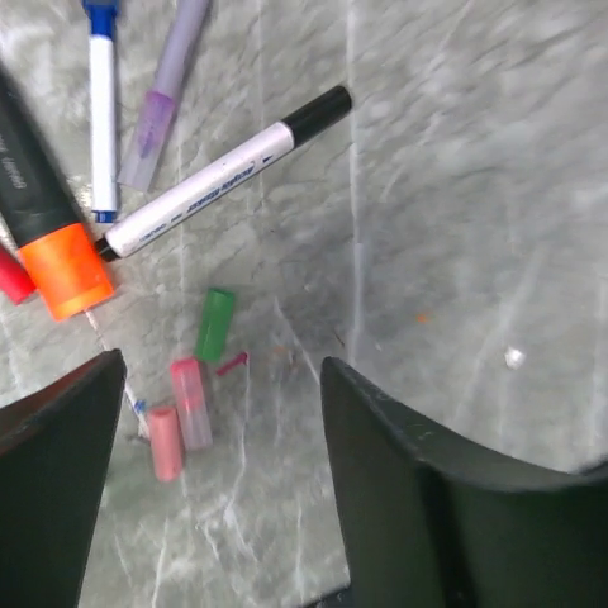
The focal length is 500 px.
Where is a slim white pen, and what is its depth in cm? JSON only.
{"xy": [146, 224], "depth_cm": 20.1}
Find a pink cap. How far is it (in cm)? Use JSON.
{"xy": [162, 418], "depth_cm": 21.5}
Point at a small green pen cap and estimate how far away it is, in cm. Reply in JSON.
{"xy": [219, 304], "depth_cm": 21.0}
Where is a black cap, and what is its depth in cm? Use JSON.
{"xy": [332, 107], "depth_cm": 20.6}
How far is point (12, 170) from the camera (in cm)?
18.9
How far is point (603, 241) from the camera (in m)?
0.236
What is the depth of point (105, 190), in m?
0.200
